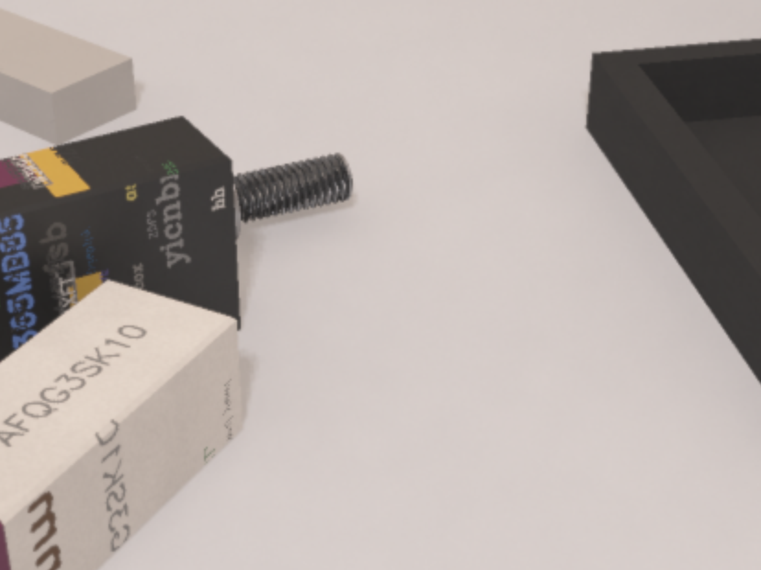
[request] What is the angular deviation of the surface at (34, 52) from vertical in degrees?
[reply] 90°
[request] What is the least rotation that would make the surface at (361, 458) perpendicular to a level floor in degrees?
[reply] 90°
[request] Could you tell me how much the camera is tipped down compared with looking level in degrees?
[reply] 31°
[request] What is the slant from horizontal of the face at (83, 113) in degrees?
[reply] 90°
